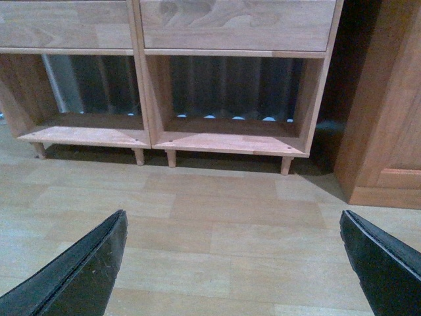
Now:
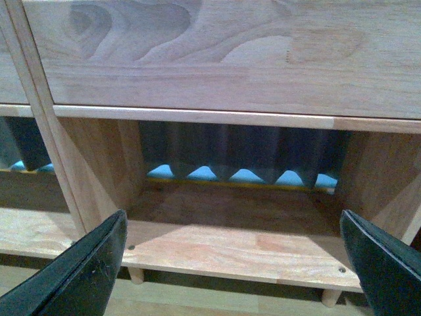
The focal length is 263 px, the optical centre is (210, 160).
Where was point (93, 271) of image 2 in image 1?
on the gripper
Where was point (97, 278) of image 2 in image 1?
on the gripper
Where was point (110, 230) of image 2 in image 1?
on the gripper
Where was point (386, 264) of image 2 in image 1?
on the gripper
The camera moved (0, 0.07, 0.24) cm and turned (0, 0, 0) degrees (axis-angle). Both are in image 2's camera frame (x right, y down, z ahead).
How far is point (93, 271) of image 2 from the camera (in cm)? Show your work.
Same point in image 1: it moves with the camera, so can't triangulate
Depth ≈ 7.7 cm
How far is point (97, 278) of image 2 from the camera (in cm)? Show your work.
Same point in image 1: it moves with the camera, so can't triangulate
Depth ≈ 8.0 cm
